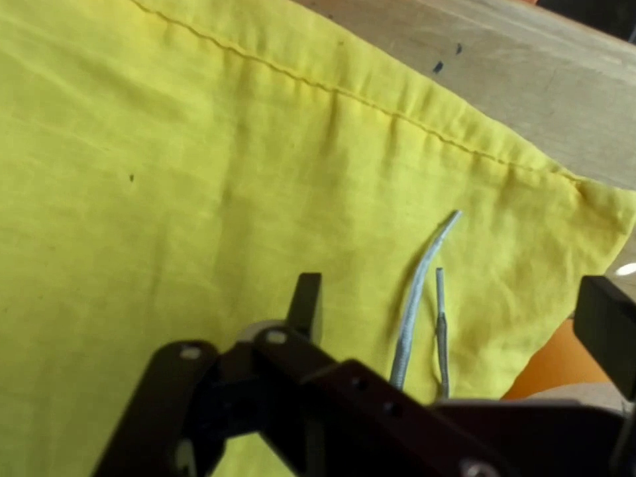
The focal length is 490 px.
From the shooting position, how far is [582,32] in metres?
0.21

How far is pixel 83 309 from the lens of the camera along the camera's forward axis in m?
0.18

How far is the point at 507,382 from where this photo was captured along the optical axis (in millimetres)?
215

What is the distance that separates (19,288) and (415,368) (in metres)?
0.15

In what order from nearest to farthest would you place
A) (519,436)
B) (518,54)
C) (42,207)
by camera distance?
(519,436) < (42,207) < (518,54)

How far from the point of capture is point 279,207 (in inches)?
7.80

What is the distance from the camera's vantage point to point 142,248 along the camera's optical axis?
190 millimetres

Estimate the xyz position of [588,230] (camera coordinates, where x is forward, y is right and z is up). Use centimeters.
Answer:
(21.3, 12.3, 0.3)

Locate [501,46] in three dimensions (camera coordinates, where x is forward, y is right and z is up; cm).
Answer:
(21.0, 8.2, 8.5)

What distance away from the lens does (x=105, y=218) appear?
0.19 metres

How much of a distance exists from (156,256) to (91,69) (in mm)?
74

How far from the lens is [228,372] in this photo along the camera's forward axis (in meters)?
0.11

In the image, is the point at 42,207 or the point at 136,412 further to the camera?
the point at 42,207

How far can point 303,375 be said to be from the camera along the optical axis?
9.8 centimetres

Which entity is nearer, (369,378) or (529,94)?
(369,378)

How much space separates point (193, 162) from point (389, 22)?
4.02 inches

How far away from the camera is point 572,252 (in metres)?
0.21

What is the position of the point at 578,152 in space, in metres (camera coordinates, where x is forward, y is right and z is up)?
(0.229, 0.127, 0.042)

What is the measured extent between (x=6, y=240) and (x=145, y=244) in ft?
0.15

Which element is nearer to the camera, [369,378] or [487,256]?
[369,378]

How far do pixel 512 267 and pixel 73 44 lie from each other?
19.8 cm

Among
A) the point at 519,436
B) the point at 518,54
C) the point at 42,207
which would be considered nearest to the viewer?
the point at 519,436

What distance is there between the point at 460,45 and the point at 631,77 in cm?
8.2
